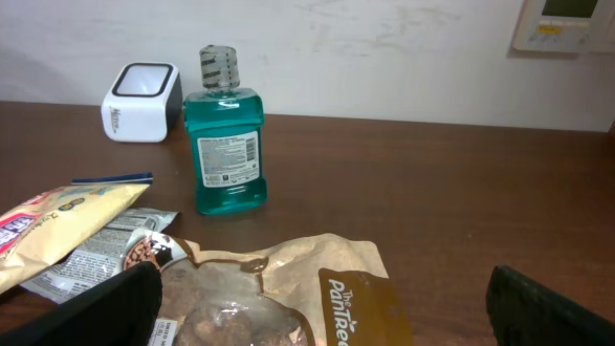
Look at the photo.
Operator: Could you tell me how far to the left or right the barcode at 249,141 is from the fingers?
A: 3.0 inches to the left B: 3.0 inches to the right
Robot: A
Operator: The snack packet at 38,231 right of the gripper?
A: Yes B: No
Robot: B
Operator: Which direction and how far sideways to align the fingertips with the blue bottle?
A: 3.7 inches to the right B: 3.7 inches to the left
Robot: B
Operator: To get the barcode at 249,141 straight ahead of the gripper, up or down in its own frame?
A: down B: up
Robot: A
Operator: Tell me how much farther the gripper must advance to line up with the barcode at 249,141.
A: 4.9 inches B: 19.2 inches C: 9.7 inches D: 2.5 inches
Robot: C
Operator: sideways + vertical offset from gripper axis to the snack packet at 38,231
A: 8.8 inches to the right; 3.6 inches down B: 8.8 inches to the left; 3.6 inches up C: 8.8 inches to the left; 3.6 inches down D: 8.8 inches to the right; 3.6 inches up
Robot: C
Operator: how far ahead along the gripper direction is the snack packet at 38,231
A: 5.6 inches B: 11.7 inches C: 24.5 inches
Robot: A
